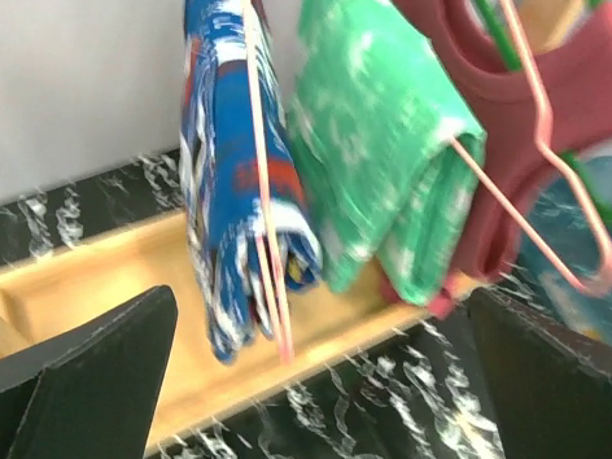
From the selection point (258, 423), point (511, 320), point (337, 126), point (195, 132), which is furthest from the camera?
point (258, 423)

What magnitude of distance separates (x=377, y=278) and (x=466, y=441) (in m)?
0.220

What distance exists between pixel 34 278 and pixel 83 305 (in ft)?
0.197

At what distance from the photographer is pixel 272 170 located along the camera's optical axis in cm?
29.4

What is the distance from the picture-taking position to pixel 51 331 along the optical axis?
57.6cm

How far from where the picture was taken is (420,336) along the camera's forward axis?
62.4 centimetres

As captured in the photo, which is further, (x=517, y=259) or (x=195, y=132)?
(x=517, y=259)

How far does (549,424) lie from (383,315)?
0.489 meters

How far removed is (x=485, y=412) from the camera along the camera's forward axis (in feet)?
1.909

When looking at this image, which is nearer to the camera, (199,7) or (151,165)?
(199,7)

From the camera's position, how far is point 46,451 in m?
0.083

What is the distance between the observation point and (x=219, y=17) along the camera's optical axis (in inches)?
13.49

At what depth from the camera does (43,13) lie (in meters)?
0.495

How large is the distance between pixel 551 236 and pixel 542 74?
0.469 meters

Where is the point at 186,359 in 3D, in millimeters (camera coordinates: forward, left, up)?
(576, 135, -147)

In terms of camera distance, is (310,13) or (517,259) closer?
(310,13)

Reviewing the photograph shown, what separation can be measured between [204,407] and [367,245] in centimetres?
24.3

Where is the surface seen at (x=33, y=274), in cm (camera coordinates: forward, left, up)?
(57.0, 30.1, -5.0)

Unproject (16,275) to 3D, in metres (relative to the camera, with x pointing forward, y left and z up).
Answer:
(0.564, 0.316, -0.050)

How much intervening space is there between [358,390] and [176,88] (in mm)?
437

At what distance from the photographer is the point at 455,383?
23.51 inches

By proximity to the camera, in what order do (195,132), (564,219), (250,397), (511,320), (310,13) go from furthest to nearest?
(564,219) > (250,397) > (310,13) > (195,132) > (511,320)

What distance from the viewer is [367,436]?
0.557m
